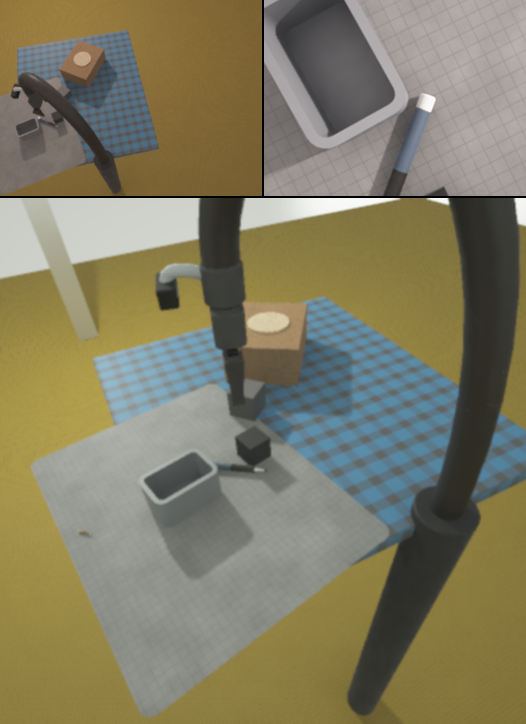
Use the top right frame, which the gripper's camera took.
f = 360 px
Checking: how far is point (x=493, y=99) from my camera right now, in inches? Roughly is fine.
about 11 inches
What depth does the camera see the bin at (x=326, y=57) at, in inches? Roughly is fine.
about 11 inches
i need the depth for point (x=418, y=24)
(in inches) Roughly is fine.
about 11 inches
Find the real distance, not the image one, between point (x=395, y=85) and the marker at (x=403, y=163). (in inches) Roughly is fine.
about 3 inches
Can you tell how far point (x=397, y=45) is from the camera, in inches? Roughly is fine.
about 11 inches
